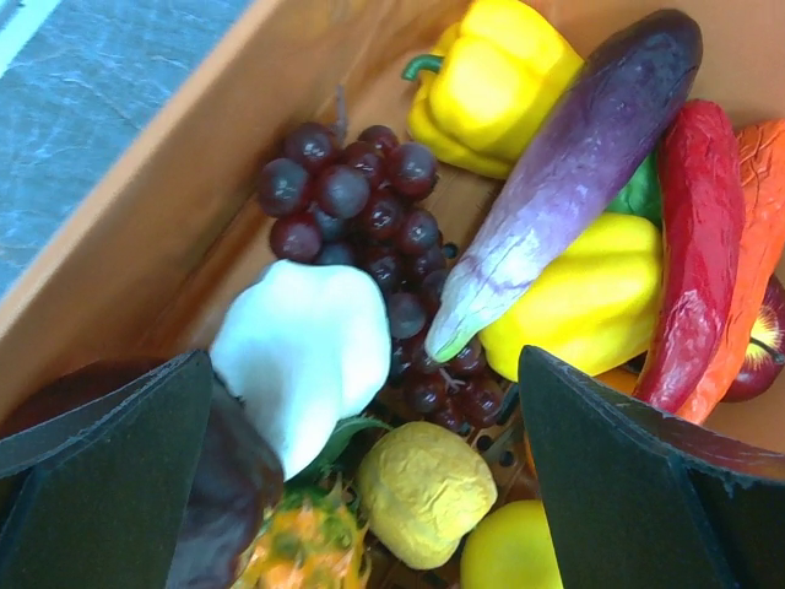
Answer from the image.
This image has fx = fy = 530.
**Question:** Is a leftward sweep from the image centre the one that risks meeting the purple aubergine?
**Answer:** no

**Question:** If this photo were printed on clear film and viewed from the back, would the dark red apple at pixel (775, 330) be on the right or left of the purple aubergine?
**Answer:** left

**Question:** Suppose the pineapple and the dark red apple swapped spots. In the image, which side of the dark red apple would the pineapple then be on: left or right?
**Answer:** right

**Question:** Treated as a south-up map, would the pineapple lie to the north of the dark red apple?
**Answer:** yes

